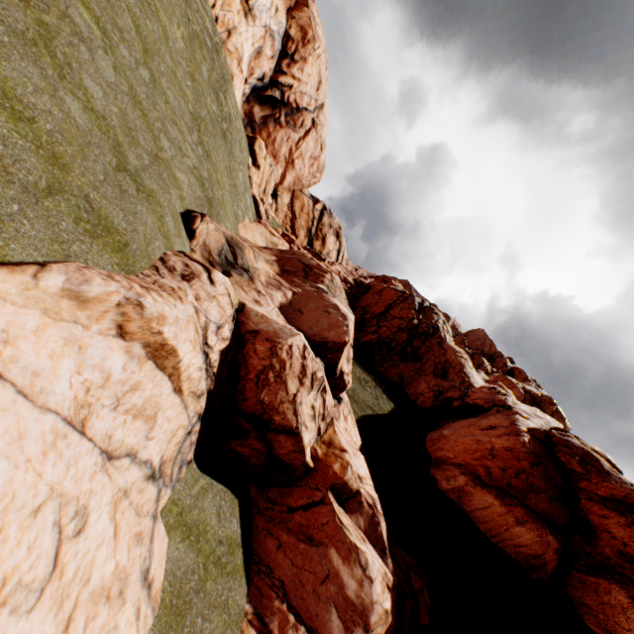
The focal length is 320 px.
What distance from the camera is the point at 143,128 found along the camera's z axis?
1156cm

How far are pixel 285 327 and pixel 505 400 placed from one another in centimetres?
2271

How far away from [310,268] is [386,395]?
14.9m

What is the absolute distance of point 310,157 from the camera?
5662 cm

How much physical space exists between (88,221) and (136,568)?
7.80 meters

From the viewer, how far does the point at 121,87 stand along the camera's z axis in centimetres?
1088

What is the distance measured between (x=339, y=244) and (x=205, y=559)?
62861 millimetres

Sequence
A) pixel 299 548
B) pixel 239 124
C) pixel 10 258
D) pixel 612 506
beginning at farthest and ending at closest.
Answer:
pixel 239 124 → pixel 612 506 → pixel 299 548 → pixel 10 258

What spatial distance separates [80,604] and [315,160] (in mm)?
62711

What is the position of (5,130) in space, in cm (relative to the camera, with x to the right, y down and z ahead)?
(-613, -367, 624)

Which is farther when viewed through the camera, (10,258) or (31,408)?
(10,258)

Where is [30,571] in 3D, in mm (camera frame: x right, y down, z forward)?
(-3831, 3394, 4234)

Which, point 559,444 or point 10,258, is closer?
point 10,258

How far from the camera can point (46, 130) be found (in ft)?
23.7

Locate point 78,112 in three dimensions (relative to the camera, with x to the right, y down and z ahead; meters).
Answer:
(-6.41, -5.50, 8.52)

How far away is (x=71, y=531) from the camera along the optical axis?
201 inches

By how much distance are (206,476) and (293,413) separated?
3556mm

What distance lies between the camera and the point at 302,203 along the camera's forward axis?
59.8m

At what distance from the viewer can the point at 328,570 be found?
10.5 metres

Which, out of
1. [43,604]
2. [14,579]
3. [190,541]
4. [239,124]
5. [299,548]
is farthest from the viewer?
[239,124]

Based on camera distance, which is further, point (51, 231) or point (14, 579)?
point (51, 231)

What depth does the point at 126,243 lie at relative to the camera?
8.41 metres

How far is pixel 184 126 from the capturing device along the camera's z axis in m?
15.6
